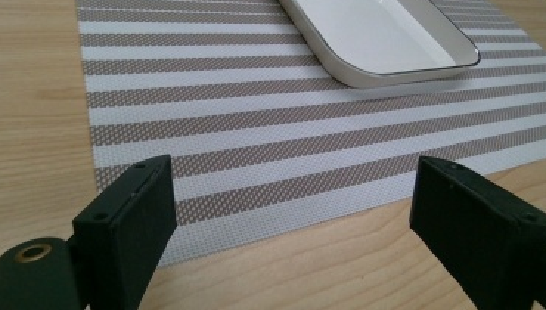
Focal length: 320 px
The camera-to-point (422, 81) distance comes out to 10 inches.
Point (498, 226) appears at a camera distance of 3 inches.
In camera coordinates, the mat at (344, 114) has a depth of 8 inches.
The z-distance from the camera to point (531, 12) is 16 inches.
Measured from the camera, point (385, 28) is 11 inches away.
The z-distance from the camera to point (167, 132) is 6 inches.
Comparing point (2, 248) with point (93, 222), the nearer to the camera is point (93, 222).
